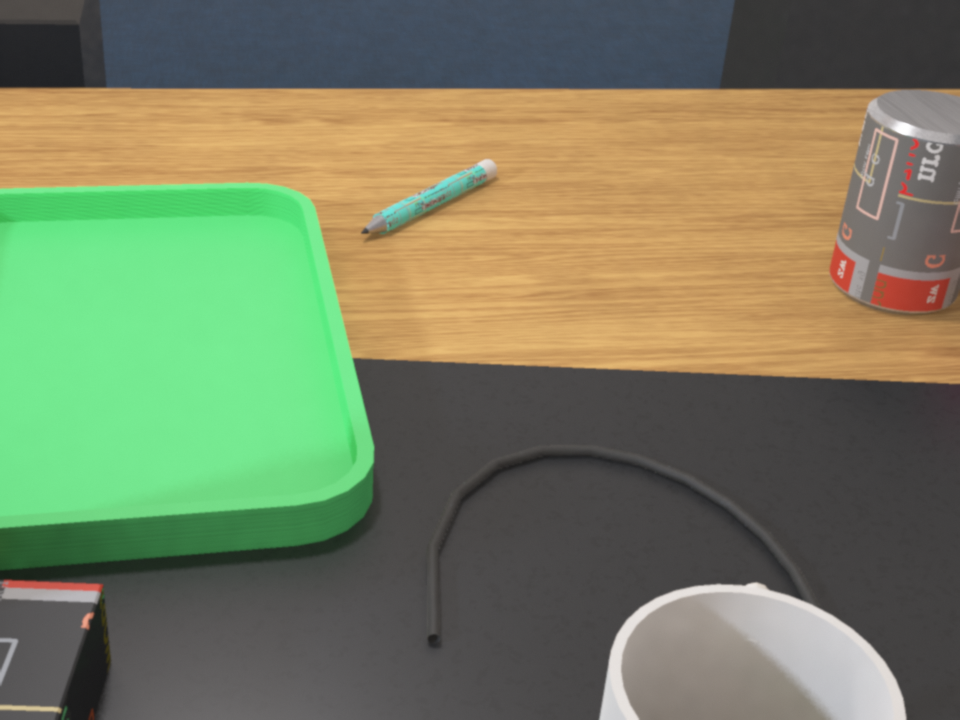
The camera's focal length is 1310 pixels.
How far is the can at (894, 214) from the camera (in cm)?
73.2
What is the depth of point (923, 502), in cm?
59.5
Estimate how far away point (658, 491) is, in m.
0.589
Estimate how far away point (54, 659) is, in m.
0.426
